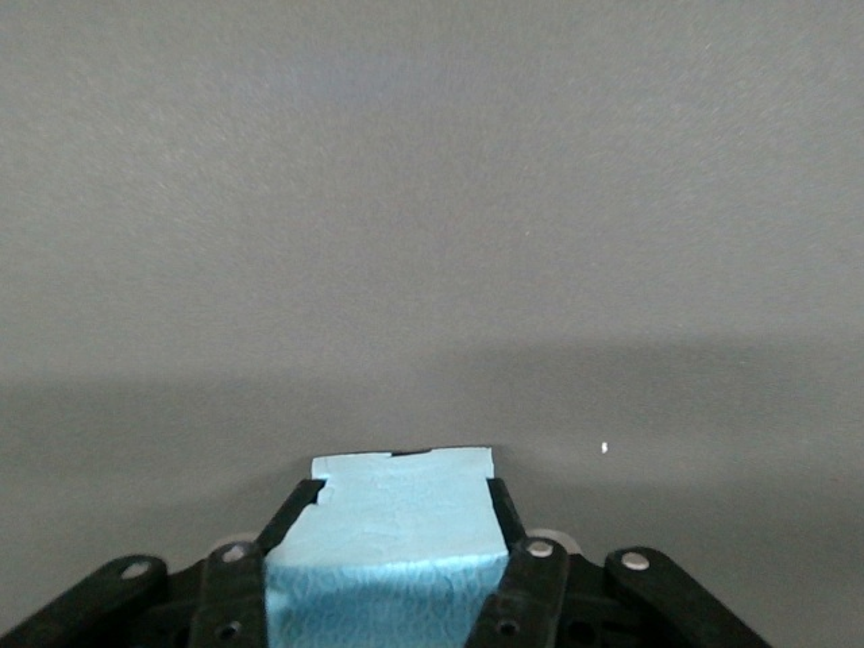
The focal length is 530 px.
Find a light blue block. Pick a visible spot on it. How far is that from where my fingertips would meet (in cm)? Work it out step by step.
Where the fingertips would meet: at (403, 527), depth: about 16.4 cm
Light blue block: at (394, 560), depth: about 11.2 cm
Ahead = object depth - fingertip depth = 11.2 - 16.4 = -5.2 cm
Right of the fingertips: about 0.1 cm
Down from the fingertips: about -1.3 cm
Total distance = sqrt(ahead^2 + right^2 + down^2) = sqrt((-5.2)^2 + 0.1^2 + (-1.3)^2) = 5.4 cm
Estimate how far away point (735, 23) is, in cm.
16.1
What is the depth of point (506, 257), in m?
0.169
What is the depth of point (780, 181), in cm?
16.7
